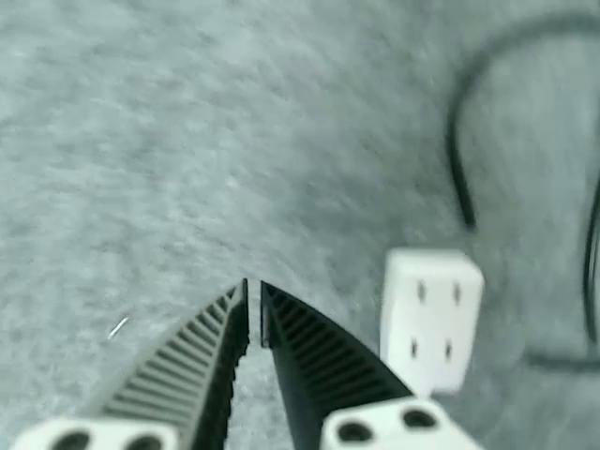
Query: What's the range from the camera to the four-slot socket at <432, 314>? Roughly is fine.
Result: 15 cm.
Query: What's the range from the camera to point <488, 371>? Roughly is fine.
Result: 17 cm.
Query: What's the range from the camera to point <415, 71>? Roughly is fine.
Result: 17 cm.
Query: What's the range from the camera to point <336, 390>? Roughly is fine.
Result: 8 cm.
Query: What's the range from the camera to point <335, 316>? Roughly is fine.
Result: 17 cm.
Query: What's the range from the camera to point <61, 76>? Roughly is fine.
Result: 16 cm.
